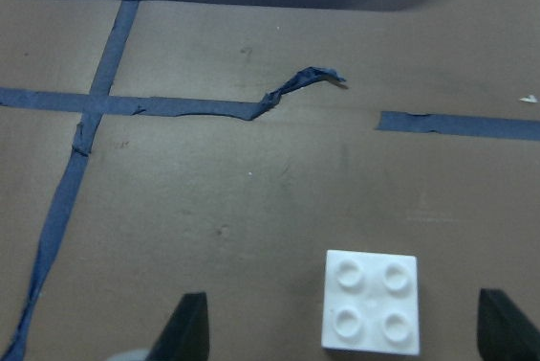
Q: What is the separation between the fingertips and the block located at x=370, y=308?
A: Approximately 1.3 cm.
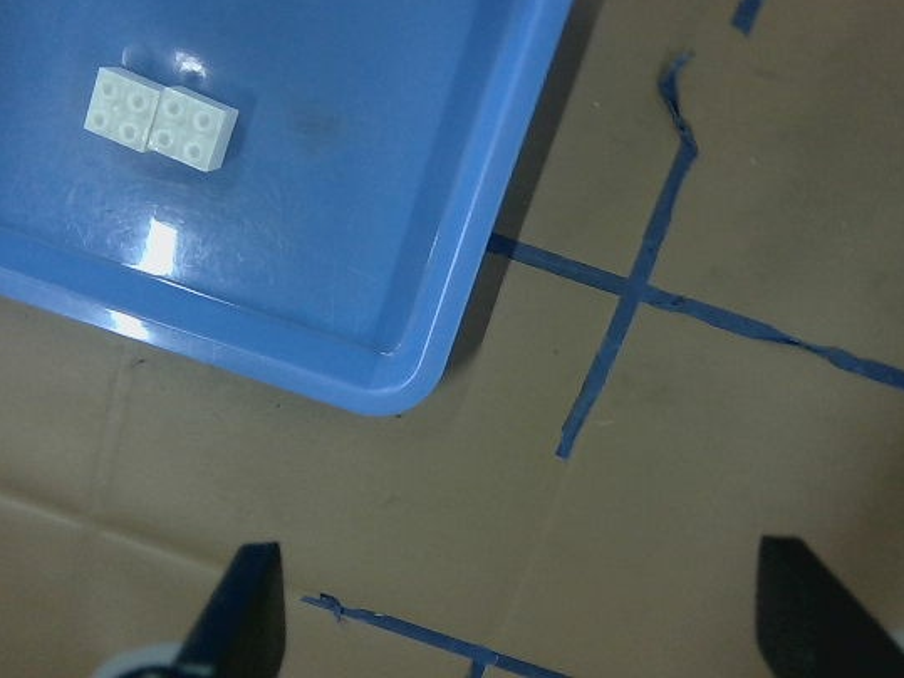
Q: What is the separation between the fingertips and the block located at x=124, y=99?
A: Approximately 31.5 cm.
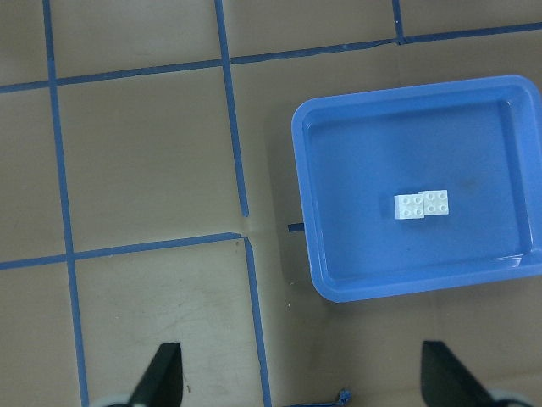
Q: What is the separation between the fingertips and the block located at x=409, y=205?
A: Approximately 39.7 cm.
